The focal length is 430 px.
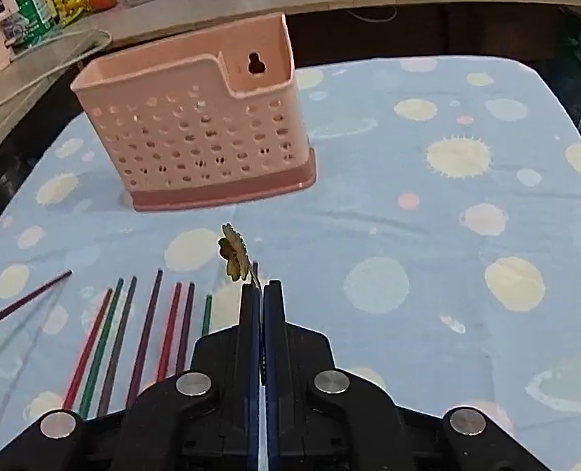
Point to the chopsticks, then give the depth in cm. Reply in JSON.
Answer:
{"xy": [144, 342], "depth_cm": 31.1}

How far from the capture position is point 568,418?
212 mm

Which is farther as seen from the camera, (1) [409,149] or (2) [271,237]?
(1) [409,149]

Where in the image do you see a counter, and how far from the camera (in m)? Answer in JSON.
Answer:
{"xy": [330, 1], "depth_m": 0.651}

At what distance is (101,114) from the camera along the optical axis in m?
0.34

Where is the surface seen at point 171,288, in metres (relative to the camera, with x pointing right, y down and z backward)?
(-0.097, 0.044, -0.345)

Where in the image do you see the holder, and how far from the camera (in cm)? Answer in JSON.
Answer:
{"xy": [197, 120], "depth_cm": 33.7}

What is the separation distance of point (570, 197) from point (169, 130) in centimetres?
35.2

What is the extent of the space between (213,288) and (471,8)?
756mm

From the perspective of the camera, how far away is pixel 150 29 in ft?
2.34

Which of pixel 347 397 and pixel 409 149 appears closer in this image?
pixel 347 397

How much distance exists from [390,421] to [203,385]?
0.115 feet

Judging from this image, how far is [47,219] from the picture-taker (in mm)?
440

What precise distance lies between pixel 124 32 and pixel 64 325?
0.63 m

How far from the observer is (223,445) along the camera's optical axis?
0.07 meters

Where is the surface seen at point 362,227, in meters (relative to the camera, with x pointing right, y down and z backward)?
(0.058, -0.006, -0.348)

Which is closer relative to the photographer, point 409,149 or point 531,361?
point 531,361

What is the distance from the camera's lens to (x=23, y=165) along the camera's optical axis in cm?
69.3

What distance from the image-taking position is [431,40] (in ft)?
2.63

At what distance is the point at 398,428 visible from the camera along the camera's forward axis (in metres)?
0.07
